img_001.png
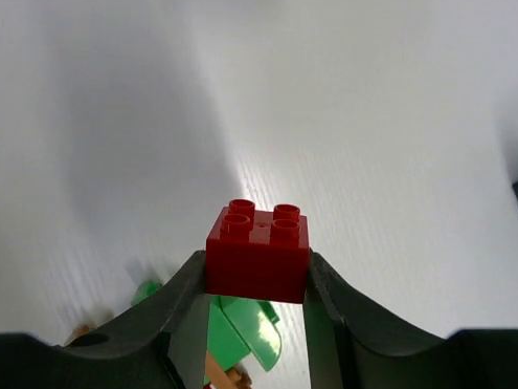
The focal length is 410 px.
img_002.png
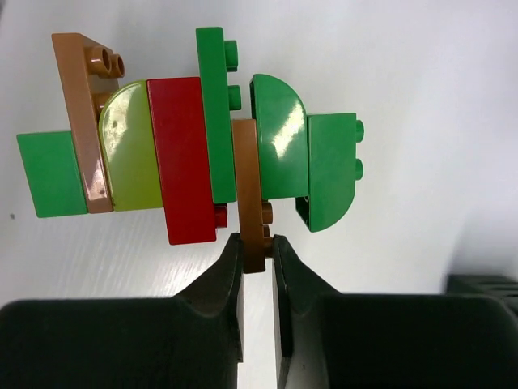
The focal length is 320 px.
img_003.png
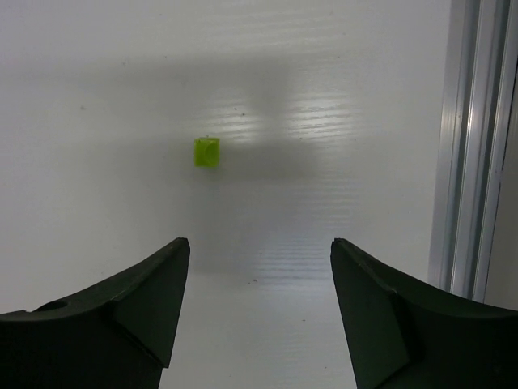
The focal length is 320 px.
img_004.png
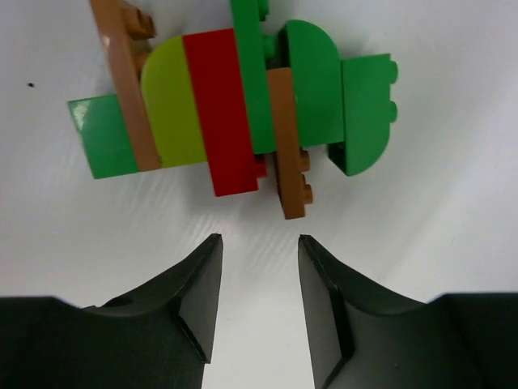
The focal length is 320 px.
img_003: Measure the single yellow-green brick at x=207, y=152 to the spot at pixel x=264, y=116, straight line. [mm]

Around 42 millimeters.

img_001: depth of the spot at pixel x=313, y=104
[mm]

The spot at pixel x=313, y=104 sits about 259 millimeters away.

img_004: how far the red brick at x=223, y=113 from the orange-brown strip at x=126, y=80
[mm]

The distance is about 37 millimeters.

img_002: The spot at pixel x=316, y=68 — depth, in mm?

Depth: 233 millimeters.

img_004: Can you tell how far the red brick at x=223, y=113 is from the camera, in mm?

123 millimeters.

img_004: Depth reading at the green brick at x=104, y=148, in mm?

I'd say 125 millimeters.

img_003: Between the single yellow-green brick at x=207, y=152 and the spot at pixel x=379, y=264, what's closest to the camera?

The spot at pixel x=379, y=264, it seems.

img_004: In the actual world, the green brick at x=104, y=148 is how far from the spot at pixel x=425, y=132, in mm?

Roughly 152 millimeters.

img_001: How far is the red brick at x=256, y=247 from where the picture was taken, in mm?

Roughly 123 millimeters.

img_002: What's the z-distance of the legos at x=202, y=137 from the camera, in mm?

I'd estimate 117 millimeters.

